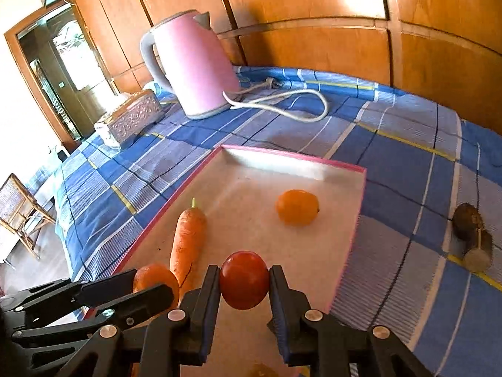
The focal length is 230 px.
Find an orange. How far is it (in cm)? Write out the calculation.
Position in the image: (297, 207)
Edges: (275, 207), (318, 207)
Size in the image = 318 - 275 = 43 px
True size ≈ 3.9 cm
Distance = focal length · true size / size in the image = 230 · 3.9 / 43 = 20.9 cm
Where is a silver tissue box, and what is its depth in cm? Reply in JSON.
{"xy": [120, 126], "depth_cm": 47.5}
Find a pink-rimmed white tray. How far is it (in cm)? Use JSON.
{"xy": [237, 185], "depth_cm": 27.3}
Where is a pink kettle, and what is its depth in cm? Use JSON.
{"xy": [196, 65], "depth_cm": 37.3}
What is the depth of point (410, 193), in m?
0.20
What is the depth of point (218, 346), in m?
0.16
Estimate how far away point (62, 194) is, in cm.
48.7
